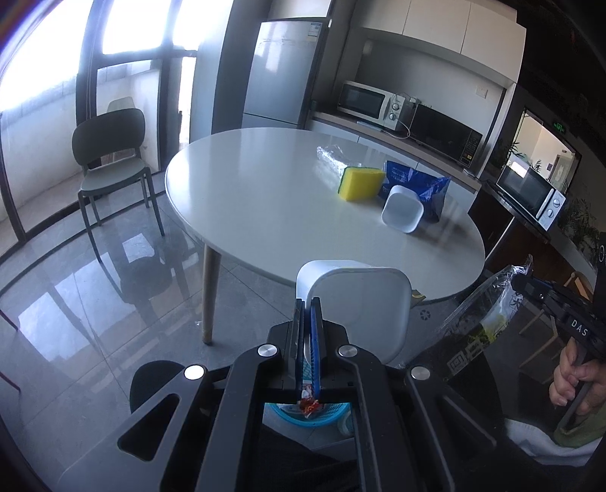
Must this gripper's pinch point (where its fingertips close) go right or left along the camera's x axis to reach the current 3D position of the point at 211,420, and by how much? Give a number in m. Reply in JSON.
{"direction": "left", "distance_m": 0.030}

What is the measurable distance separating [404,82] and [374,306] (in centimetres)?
183.0

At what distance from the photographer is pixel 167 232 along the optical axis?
1.287 metres

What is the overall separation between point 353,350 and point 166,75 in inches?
90.75

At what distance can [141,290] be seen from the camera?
3.049 ft

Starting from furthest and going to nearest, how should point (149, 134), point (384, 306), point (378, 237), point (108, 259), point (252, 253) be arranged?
point (149, 134)
point (108, 259)
point (378, 237)
point (252, 253)
point (384, 306)

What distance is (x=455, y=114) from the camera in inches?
45.34

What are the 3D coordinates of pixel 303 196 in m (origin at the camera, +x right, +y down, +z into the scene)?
(-0.005, -0.084, 0.365)

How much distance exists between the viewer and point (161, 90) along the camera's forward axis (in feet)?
4.386

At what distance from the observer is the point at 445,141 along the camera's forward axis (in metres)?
1.119

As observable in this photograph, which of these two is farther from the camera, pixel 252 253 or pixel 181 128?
pixel 181 128

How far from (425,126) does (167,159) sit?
213.9cm

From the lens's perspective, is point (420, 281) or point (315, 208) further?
point (315, 208)

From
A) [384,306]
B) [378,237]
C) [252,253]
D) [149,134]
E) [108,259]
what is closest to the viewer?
[384,306]

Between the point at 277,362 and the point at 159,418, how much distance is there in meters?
0.047

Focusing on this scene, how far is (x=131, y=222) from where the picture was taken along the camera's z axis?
1257 millimetres

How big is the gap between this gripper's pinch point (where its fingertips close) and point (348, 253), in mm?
160

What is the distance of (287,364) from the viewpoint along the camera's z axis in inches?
2.97

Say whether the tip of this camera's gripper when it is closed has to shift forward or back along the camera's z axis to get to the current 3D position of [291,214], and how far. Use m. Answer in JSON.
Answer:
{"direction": "forward", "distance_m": 0.190}

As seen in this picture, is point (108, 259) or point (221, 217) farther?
point (108, 259)

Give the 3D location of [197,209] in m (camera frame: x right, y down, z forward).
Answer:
(-0.145, -0.054, 0.284)

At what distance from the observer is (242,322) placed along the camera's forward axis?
967 millimetres

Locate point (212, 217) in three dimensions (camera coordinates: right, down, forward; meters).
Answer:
(-0.119, -0.040, 0.278)

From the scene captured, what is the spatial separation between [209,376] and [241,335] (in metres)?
0.943

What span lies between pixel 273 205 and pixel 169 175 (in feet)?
0.670

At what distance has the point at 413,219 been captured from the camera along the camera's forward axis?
13.23 inches

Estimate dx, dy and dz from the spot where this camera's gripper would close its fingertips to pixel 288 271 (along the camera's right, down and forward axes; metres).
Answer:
(-0.018, -0.012, 0.105)
